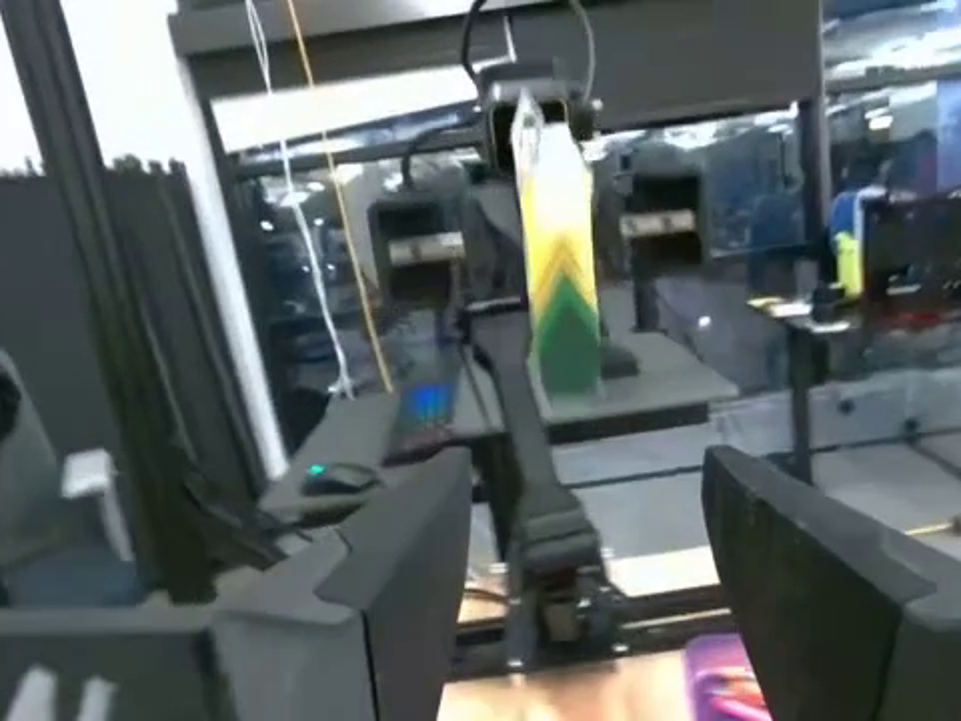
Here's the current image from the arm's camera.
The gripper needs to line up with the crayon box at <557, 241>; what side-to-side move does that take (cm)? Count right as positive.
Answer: -0.2
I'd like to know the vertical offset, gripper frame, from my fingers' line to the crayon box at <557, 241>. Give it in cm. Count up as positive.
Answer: 1.1
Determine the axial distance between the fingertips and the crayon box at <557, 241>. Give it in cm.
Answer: 15.0
